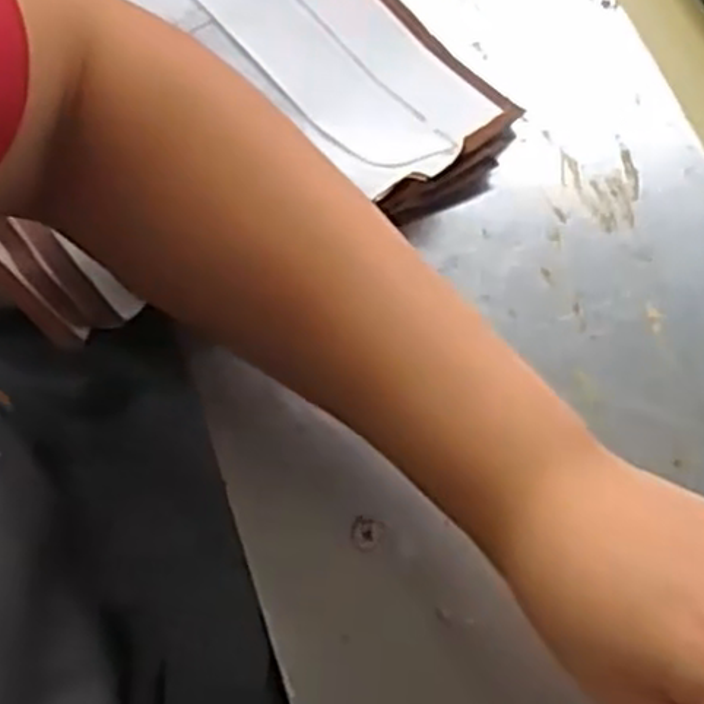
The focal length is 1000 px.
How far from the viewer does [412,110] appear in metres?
0.419

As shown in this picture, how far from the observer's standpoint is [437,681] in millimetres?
357

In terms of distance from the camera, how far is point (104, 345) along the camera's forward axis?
584 mm

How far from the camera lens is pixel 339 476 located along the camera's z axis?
38.2 cm

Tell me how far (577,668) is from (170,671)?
0.252 metres

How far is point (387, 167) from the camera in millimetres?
395

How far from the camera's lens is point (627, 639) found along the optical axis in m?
0.256

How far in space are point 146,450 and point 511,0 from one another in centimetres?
30.0

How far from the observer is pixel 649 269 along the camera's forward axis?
16.67 inches

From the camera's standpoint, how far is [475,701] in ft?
1.173

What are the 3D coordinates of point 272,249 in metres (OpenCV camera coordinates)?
(-0.025, -0.033, 0.311)

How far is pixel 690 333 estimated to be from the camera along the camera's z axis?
41.3 cm

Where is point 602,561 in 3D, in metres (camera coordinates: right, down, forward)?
(0.063, 0.052, 0.265)

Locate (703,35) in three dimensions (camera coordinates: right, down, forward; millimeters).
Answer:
(165, -150, 462)
